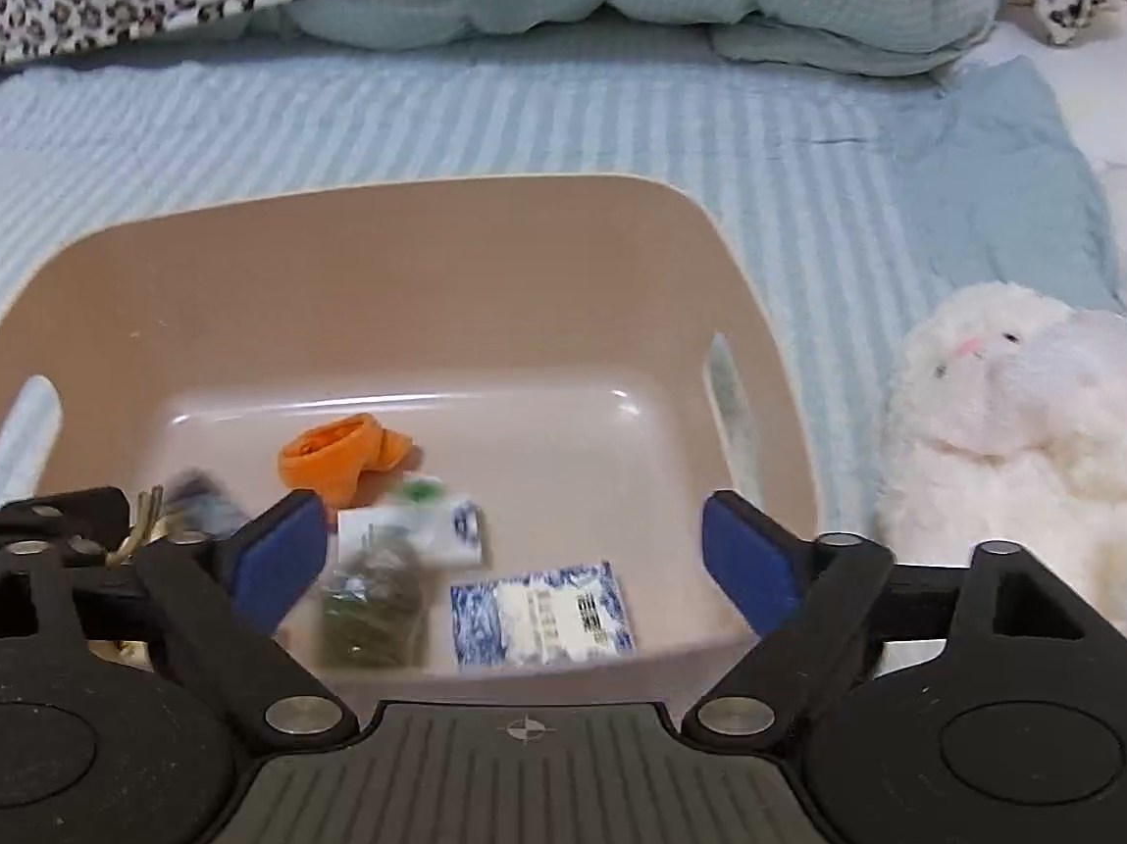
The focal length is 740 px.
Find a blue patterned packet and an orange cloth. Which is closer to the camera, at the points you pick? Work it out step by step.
Blue patterned packet: at (544, 617), depth ≈ 25.7 cm
Orange cloth: at (343, 450), depth ≈ 30.6 cm
Compare the depths: 25.7 < 30.6
Closer: blue patterned packet
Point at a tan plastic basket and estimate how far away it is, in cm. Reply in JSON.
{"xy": [373, 234], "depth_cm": 31.2}
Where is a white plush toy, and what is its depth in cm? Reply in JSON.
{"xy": [1069, 430], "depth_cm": 21.0}
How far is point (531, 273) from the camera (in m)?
0.326
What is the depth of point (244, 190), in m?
0.500
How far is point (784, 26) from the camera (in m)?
0.620
